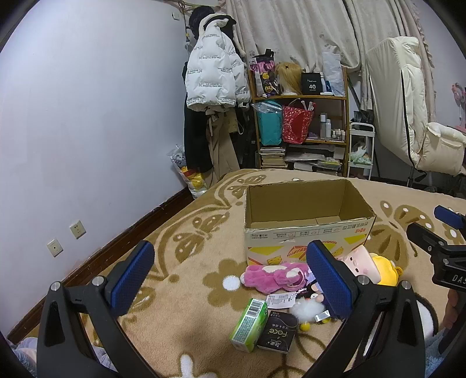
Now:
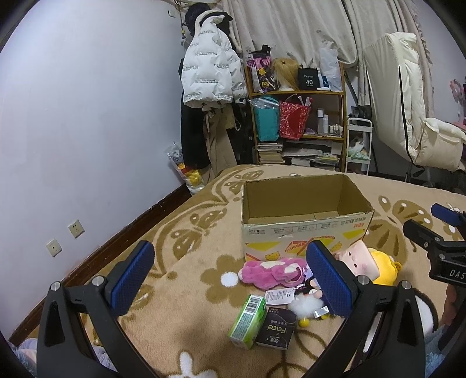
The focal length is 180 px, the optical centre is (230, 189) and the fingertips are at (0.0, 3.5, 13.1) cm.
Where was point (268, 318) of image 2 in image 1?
[269, 322]
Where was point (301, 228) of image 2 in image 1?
[303, 233]
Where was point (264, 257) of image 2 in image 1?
[266, 261]
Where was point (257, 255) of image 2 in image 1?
[260, 259]
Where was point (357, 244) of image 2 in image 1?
[359, 249]
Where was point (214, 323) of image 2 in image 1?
[216, 326]
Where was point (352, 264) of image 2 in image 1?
[353, 268]
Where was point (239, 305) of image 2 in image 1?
[241, 309]
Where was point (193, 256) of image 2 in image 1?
[196, 259]
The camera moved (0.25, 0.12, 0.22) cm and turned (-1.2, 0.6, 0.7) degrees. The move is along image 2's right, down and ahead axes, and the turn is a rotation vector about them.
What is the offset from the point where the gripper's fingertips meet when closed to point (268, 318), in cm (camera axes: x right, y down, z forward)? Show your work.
Match in image 1: (269, 322)
Lens distortion: too large to triangulate
Depth by eye ≈ 20.9 cm
Right of the camera ≈ 5.5 cm
Down from the camera ≈ 18.9 cm
From the fingertips = (right, down, depth) - fingertips = (5.5, 18.9, 20.9) - (0.0, 3.5, 13.1) = (5.5, 15.4, 7.8) cm
Would the fingertips close on that exact spot? no
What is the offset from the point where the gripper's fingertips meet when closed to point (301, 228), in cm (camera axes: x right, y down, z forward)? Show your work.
Match in image 1: (303, 233)
Lens distortion: small
With the camera's turn undone = (303, 233) rotated by (1.2, -0.6, -0.7) degrees = (301, 228)
Shift in x = 301 - 301 = 0 px, too small to triangulate
Depth by eye ≈ 26.3 cm
Right of the camera ≈ 11.2 cm
Down from the camera ≈ 6.1 cm
From the fingertips = (right, down, depth) - fingertips = (11.2, 6.1, 26.3) - (0.0, 3.5, 13.1) = (11.2, 2.6, 13.2) cm
Would the fingertips close on that exact spot? no
